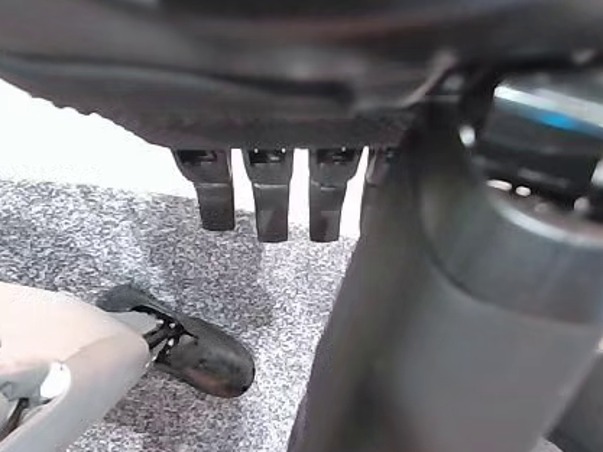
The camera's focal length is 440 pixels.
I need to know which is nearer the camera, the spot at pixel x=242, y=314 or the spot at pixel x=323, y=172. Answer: the spot at pixel x=323, y=172
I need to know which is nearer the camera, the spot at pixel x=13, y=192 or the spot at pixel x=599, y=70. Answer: the spot at pixel x=599, y=70
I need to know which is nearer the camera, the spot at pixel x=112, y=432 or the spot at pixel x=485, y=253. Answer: the spot at pixel x=485, y=253
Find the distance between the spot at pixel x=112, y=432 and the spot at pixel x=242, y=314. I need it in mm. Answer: 184 millimeters
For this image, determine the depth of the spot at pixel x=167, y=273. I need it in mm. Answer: 490 millimeters
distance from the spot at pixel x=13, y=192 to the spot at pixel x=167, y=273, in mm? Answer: 176 millimeters
